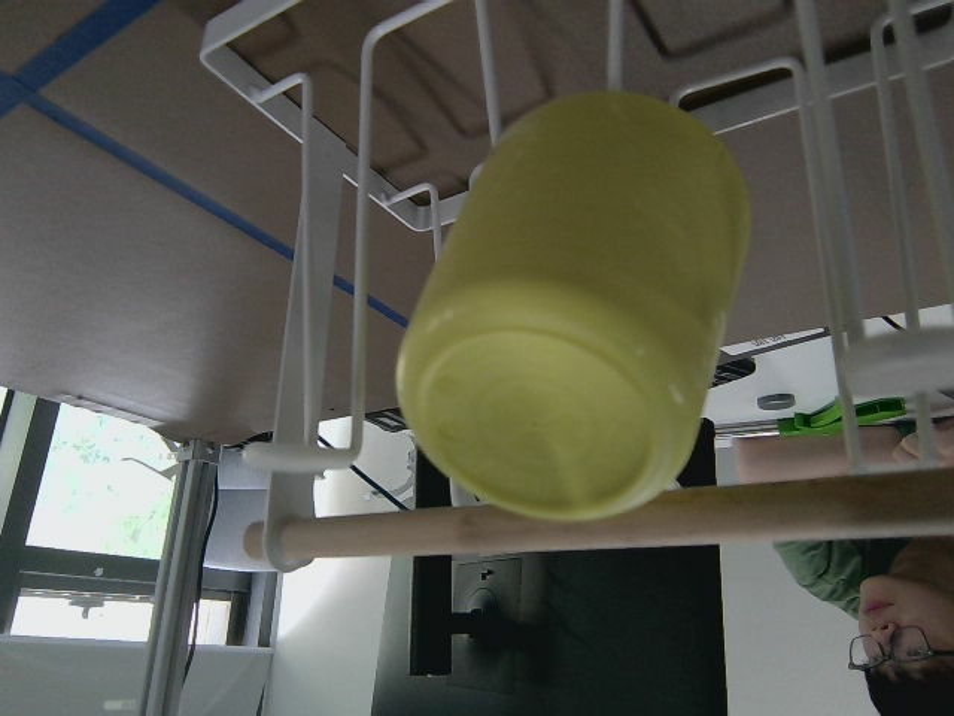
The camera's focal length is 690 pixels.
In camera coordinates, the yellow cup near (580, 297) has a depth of 10.3cm.
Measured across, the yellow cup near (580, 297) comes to 5.0cm.
